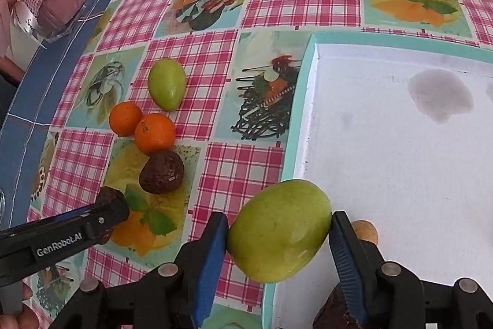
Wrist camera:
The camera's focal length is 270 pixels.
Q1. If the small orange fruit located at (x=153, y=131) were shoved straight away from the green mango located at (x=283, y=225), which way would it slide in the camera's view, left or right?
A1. left

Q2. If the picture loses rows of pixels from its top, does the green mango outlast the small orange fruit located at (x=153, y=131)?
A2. yes

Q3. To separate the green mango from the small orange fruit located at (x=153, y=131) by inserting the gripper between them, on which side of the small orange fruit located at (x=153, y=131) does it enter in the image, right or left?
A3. right

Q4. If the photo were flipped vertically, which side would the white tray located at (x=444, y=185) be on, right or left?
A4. right

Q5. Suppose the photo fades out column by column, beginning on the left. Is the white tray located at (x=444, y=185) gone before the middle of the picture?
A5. no

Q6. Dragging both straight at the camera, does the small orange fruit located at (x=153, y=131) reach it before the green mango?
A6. no

